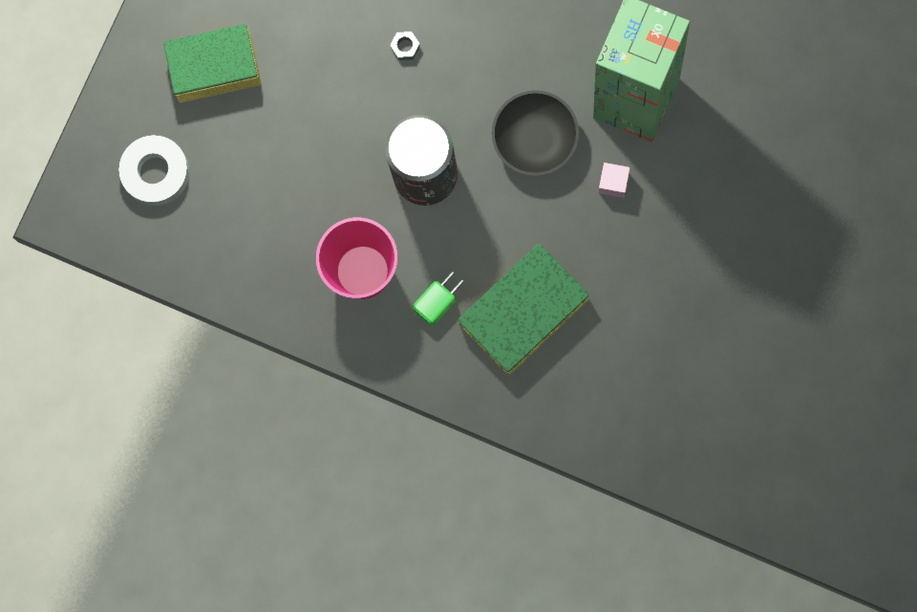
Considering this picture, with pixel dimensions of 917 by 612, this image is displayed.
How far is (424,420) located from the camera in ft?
10.799

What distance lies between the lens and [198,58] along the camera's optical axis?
2528 millimetres

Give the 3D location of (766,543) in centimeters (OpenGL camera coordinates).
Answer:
(30.4, -23.5, -246.1)

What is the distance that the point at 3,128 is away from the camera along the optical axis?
3382 mm

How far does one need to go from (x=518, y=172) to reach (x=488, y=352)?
19.2cm

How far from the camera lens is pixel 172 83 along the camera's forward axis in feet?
8.284

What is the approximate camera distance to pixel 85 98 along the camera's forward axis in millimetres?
2567

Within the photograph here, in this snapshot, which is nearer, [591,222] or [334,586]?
[591,222]

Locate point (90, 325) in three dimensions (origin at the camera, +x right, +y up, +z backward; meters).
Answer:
(-0.492, -0.026, -3.332)

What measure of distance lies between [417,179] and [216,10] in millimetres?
322

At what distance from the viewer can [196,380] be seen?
3.313 m

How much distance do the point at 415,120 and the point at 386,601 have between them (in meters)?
1.007

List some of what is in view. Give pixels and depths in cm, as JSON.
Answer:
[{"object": "charger", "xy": [435, 301], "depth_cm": 249.5}, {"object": "block", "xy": [613, 180], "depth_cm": 250.2}]

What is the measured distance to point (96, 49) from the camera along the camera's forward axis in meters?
3.396

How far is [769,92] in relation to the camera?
2537mm

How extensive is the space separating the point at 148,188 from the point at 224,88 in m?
0.129
